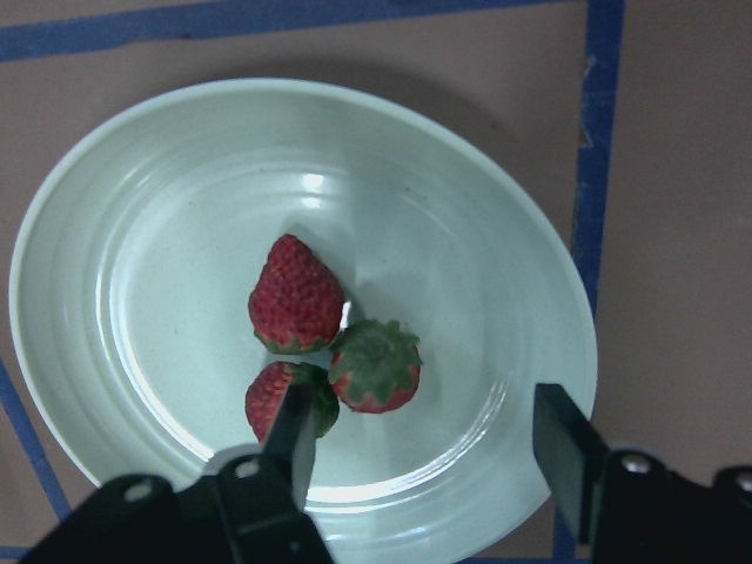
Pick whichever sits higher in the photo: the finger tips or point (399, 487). the finger tips
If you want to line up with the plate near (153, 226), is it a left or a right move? left
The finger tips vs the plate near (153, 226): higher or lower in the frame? lower
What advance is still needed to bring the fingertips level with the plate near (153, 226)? 0.037 meters
